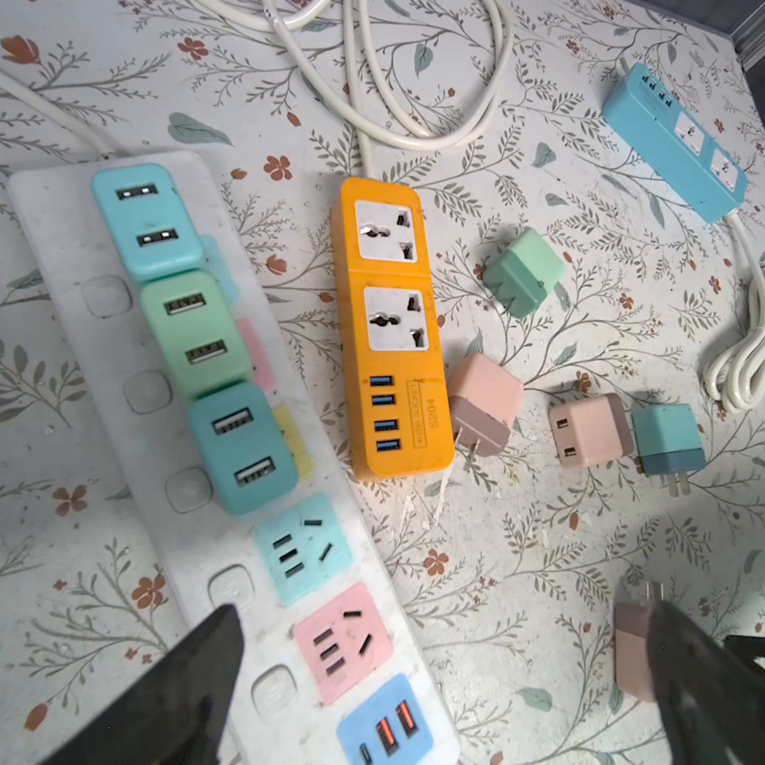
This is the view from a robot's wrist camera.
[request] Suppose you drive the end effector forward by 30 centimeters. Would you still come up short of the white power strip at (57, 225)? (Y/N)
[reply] N
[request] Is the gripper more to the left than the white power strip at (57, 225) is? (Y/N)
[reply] N
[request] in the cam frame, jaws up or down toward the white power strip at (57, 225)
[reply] up
